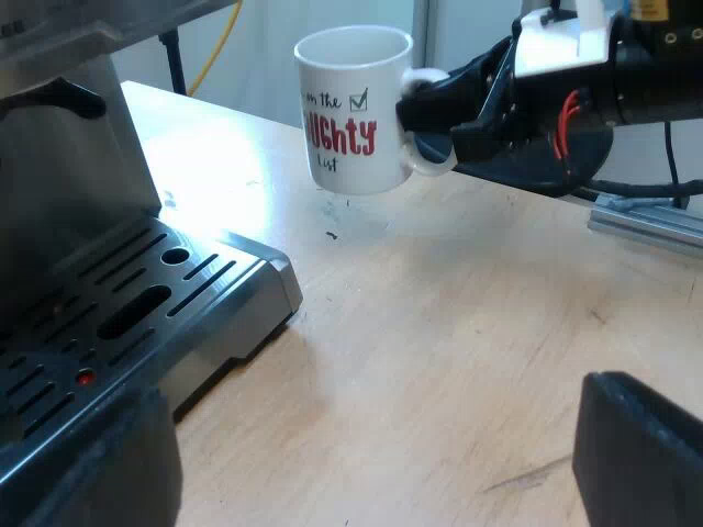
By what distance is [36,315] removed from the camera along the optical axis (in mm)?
416

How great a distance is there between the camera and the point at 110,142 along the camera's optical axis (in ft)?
1.497

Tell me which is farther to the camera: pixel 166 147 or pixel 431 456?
pixel 166 147

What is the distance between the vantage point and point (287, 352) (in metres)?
0.470

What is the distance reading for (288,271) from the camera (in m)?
0.468

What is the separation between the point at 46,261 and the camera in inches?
17.45

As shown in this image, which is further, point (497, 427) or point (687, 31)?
point (497, 427)

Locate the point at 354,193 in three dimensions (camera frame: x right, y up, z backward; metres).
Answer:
(-0.004, 0.063, -0.485)

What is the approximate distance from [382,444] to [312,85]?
23.5 cm

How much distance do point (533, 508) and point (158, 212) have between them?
0.337 m

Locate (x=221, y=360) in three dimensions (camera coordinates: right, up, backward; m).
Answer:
(-0.089, -0.052, -0.426)

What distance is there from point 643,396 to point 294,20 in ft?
4.462

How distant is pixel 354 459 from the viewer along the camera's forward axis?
40.1 cm

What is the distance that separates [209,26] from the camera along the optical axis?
139.9 cm

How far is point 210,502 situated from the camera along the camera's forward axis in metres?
0.378

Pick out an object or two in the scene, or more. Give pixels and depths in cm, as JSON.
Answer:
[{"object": "aluminium rail", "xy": [649, 221], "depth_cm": 56.8}, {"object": "white mug", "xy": [352, 110], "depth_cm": 43.6}]

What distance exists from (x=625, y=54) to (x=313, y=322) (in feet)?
0.892

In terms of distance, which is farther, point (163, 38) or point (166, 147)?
point (163, 38)
